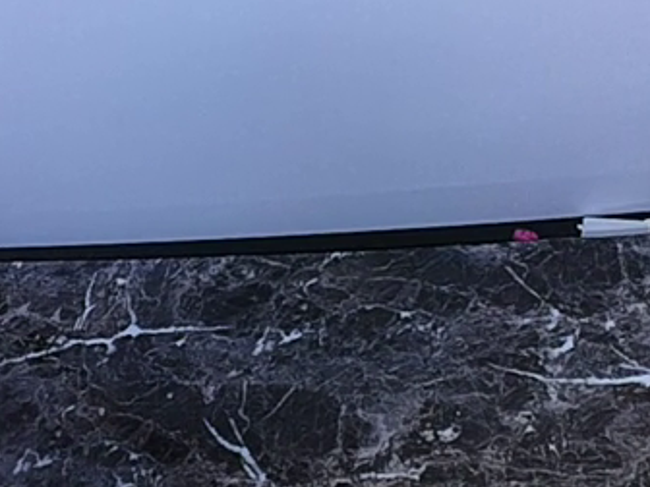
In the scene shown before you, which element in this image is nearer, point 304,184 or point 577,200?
point 577,200

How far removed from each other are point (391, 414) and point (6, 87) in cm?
44.0

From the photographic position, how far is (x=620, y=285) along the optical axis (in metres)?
0.48

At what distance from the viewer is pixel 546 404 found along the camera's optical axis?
0.44 m

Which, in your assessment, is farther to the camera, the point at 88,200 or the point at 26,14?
the point at 88,200

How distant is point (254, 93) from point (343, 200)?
0.13 metres

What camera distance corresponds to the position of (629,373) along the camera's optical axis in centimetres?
43.4

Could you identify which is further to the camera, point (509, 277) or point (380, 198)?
point (380, 198)

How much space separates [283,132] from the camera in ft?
1.77

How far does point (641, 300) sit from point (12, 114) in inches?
22.72

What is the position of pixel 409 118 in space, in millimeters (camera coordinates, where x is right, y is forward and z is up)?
(65, 505, 96)

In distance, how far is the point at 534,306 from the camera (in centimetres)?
49.3

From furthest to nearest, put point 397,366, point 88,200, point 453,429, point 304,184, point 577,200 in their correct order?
point 88,200 > point 304,184 > point 577,200 > point 397,366 > point 453,429

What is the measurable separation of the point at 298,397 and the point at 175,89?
10.44 inches

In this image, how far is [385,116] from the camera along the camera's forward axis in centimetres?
50.8

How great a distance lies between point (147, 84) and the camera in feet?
1.71

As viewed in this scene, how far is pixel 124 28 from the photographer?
0.48 m

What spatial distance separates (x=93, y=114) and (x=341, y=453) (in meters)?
0.36

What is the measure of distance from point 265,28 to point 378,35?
8.2 centimetres

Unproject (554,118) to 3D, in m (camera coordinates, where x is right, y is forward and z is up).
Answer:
(0.175, 0.478, 0.093)

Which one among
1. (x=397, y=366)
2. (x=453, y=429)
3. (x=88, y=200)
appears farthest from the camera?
(x=88, y=200)

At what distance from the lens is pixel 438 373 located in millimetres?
484

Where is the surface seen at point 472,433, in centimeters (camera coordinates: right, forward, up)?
(10.3, 44.6, -13.4)
